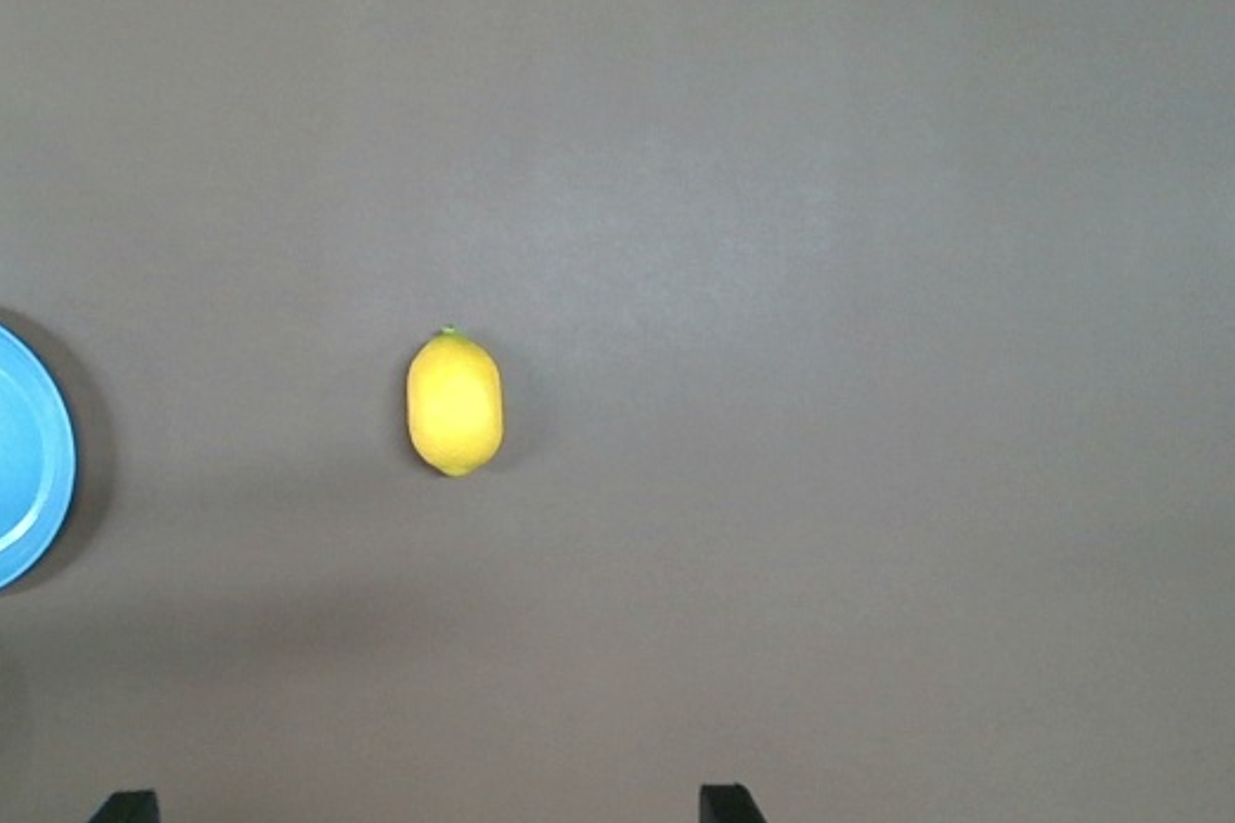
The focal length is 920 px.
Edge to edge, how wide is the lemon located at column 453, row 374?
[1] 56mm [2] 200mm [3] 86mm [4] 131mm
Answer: 1
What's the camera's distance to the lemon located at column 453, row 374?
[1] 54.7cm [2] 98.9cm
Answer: 1
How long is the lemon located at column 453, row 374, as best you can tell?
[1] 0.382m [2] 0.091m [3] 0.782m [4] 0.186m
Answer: 2
